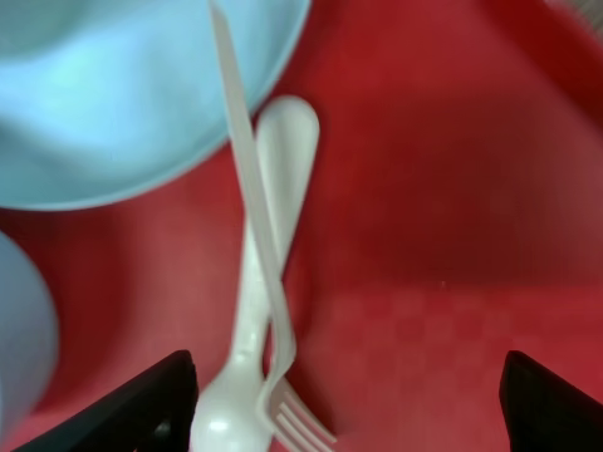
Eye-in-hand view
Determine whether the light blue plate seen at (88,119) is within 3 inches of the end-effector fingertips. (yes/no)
No
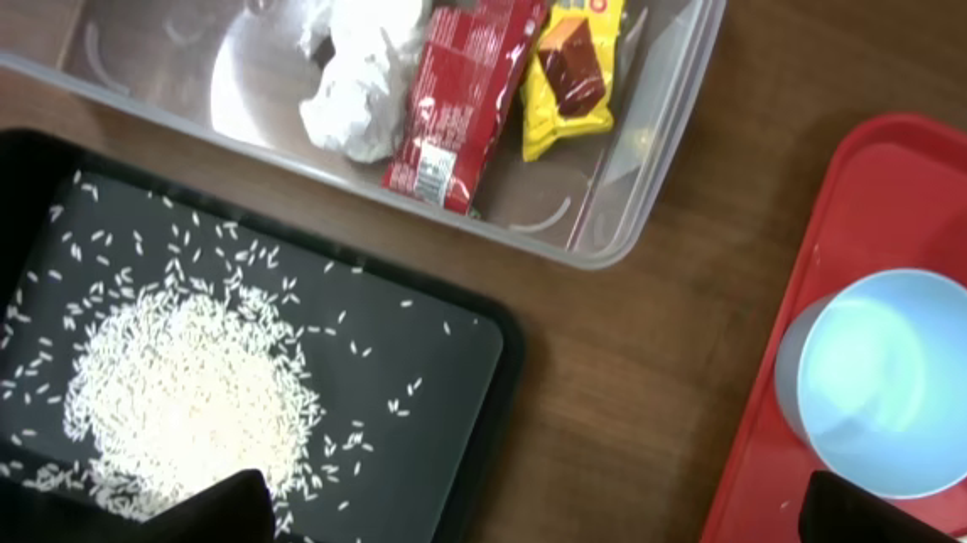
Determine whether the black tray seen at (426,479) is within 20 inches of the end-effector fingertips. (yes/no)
Yes
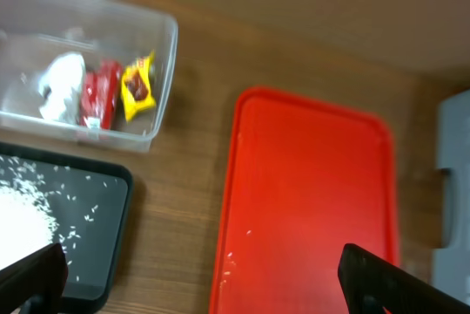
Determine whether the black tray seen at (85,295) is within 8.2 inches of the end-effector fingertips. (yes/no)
No
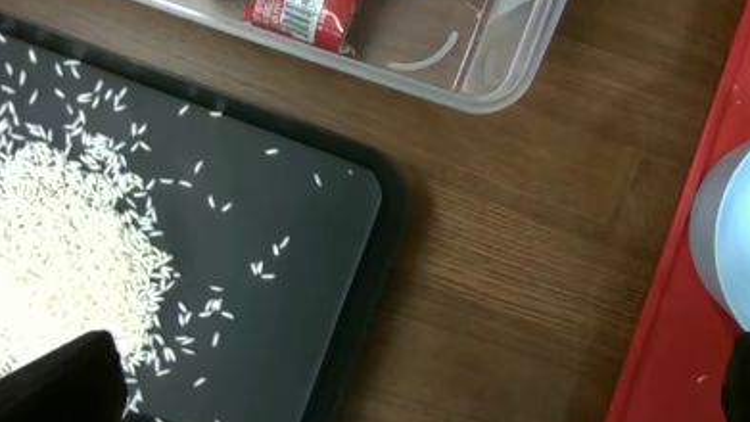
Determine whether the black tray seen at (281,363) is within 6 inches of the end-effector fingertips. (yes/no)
No
